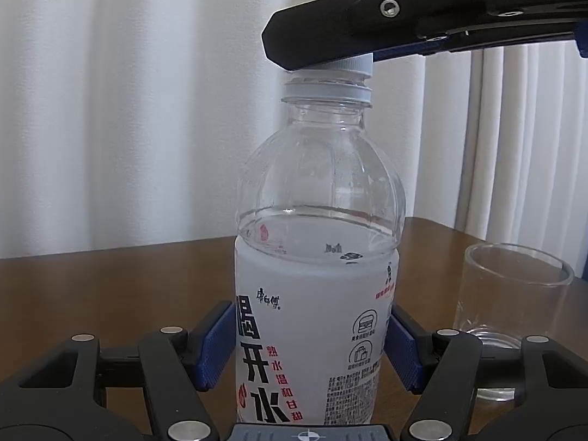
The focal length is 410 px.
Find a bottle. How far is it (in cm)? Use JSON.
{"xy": [319, 195], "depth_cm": 11.4}
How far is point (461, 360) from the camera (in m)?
0.088
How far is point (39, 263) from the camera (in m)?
0.382
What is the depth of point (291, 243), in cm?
11.5
